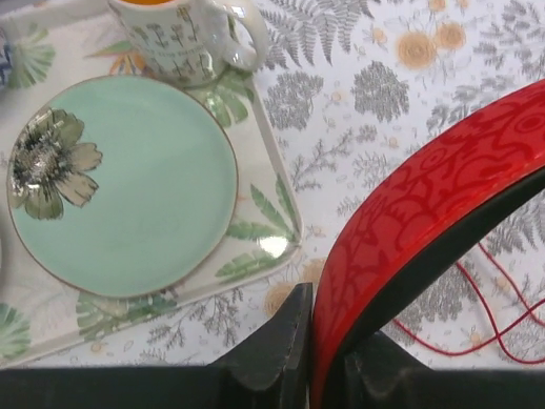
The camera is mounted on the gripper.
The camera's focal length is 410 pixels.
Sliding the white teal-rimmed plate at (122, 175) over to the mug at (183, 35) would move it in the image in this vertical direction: up.
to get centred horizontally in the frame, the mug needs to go right.
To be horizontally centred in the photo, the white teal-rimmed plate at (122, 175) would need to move right.
